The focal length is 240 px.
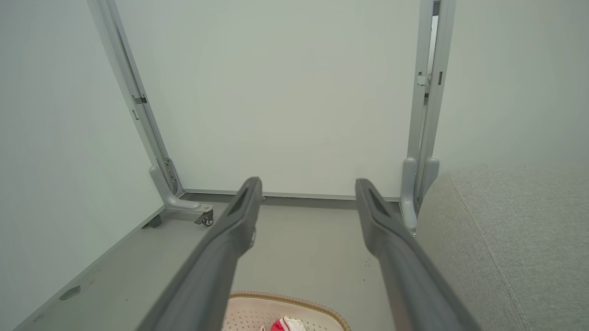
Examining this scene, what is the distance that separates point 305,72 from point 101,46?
0.66m

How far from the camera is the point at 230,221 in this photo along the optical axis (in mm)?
83

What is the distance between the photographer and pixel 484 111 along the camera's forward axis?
26.04 inches

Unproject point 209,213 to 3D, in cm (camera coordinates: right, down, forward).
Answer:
(-35.1, 19.9, 95.8)

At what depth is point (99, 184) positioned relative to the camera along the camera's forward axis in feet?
2.47

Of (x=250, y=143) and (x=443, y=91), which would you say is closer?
(x=443, y=91)

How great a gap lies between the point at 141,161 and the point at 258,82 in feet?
1.78

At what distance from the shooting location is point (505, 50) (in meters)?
0.59

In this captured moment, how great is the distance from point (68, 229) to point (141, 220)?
0.821 feet

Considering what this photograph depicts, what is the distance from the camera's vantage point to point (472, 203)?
379 mm

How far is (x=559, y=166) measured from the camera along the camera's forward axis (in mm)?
395

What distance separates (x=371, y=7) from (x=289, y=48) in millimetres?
251

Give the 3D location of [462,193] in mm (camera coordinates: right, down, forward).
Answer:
(310, 50, 414)

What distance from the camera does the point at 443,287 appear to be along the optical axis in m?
0.06

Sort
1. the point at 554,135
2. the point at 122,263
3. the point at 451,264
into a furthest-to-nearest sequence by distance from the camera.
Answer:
the point at 122,263 > the point at 554,135 > the point at 451,264

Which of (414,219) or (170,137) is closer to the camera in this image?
(414,219)

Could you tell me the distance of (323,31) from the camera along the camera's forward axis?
70.0 cm
